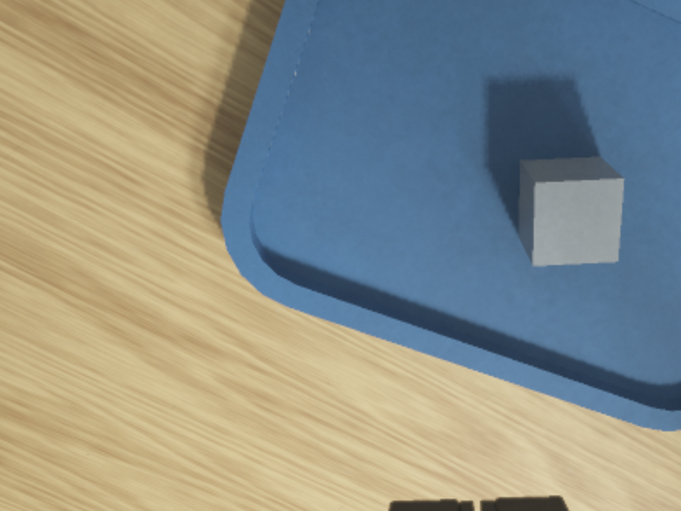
the cube located at (570, 210) camera distance:
8 inches
point (420, 42)/point (363, 446) farther from lens:
Point (363, 446)
distance from point (123, 71) to the cube located at (570, 210):
5 inches
the tray located at (503, 73) distance to camera:
9 inches
point (49, 401) depth estimate:
10 inches
point (401, 369) to the tray located at (503, 73) dist:
4 inches
Euclidean distance point (420, 42) to point (23, 68):
4 inches
